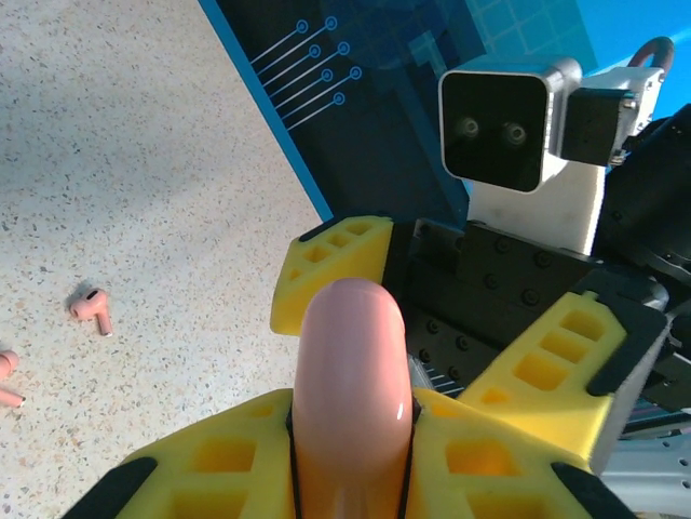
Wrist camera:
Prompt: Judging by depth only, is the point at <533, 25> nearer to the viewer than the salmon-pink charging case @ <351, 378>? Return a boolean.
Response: false

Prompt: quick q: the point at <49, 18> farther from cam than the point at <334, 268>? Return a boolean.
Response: true

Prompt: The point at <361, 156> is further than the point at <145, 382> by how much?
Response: ~35 cm

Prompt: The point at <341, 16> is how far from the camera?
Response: ~57 cm

